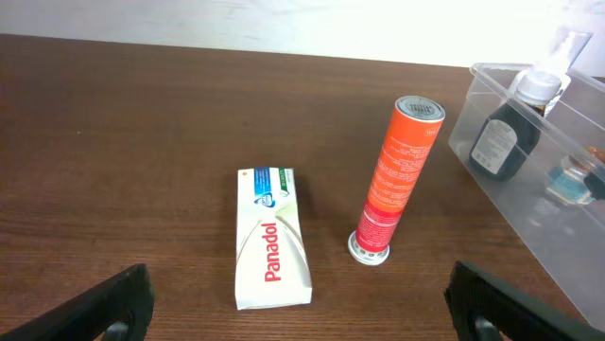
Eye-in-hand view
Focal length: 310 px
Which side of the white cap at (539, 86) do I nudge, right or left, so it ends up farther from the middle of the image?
left
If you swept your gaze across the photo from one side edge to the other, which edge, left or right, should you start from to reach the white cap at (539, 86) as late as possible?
left
